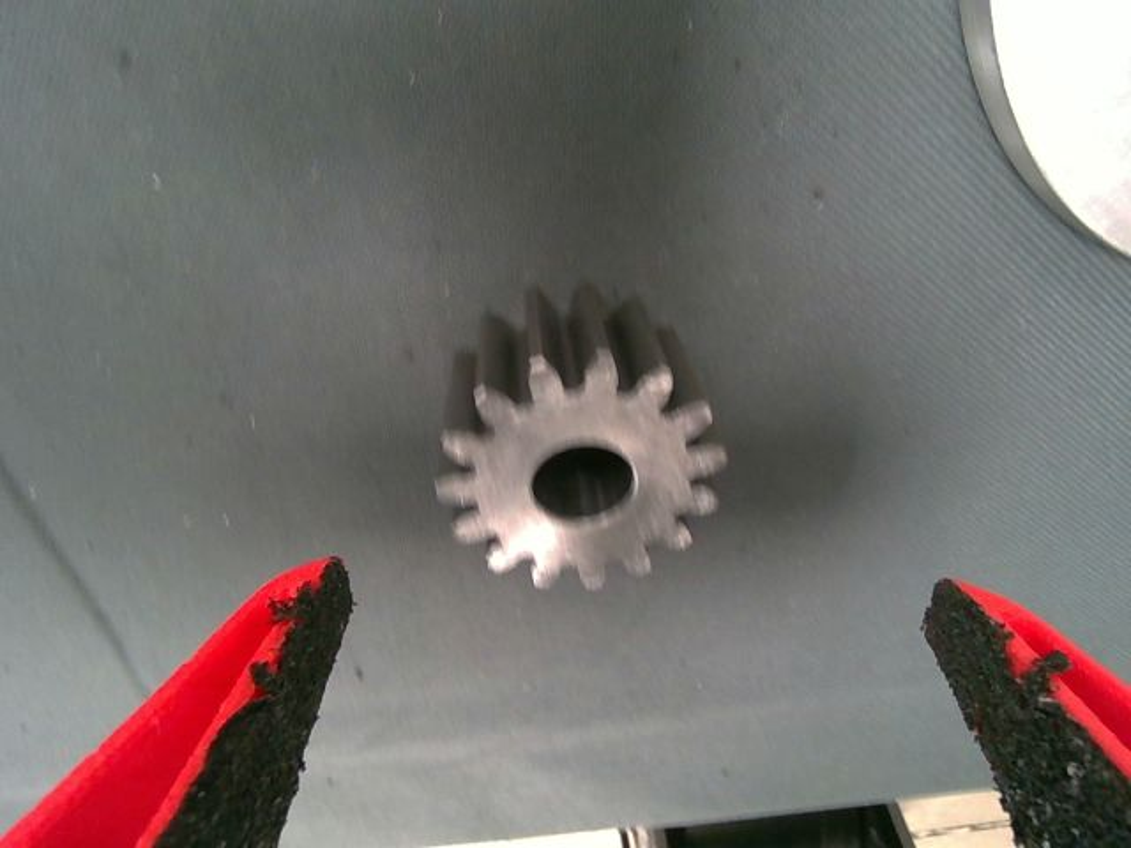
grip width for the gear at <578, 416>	40 mm
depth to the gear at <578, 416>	92 mm
